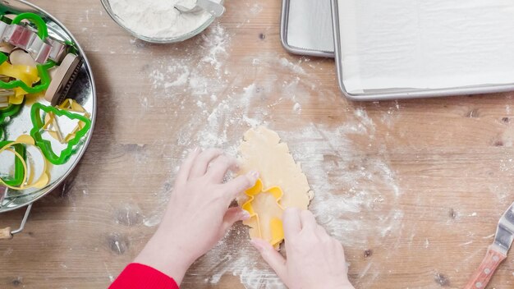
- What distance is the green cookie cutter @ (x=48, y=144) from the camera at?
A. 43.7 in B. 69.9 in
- A
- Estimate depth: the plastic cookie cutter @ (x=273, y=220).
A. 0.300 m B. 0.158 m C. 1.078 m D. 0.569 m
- C
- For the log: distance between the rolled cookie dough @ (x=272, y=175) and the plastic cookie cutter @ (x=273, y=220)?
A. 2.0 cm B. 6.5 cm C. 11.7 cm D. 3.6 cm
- B
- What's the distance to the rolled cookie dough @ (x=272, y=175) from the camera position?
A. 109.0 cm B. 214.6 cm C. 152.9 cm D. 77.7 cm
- A
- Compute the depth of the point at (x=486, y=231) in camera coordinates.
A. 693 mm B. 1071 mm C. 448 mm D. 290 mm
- B
